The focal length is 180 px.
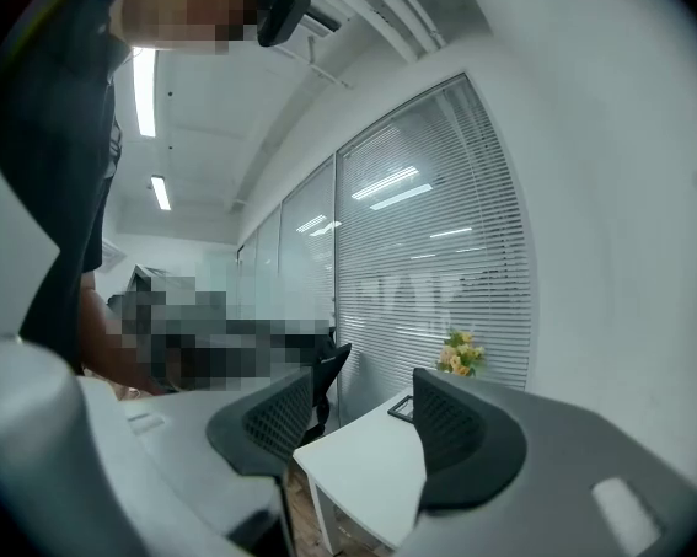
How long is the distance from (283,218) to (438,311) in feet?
6.934

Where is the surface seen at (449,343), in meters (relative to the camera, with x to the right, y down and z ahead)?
(0.397, 0.261, 0.657)

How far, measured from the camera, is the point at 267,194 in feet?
9.328

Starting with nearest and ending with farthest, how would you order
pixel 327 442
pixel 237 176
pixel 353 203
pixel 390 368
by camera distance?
pixel 327 442
pixel 390 368
pixel 353 203
pixel 237 176

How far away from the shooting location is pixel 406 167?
3.058ft

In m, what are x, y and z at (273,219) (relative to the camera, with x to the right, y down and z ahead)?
(-1.079, -0.839, 2.523)

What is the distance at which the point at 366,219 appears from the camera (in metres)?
1.144

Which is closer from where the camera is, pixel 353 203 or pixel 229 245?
pixel 353 203

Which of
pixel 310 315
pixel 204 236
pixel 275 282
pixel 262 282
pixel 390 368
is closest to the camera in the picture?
pixel 390 368

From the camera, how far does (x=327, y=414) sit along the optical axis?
112.0 cm

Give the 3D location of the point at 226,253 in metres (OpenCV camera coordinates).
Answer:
(-3.381, -0.672, 4.702)

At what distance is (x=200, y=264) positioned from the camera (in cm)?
429.0

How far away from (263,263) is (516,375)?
9.819ft

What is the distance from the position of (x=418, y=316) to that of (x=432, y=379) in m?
0.836

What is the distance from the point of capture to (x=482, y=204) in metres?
0.639

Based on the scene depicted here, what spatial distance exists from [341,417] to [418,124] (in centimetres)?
206.7

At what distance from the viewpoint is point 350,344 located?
44.56 inches

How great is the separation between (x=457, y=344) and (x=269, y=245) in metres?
2.586

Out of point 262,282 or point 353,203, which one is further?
point 262,282

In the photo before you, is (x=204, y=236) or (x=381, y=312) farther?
(x=204, y=236)

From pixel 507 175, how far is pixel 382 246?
2.312 ft

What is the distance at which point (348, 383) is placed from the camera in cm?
120.1

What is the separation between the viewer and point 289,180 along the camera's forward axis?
2141 mm
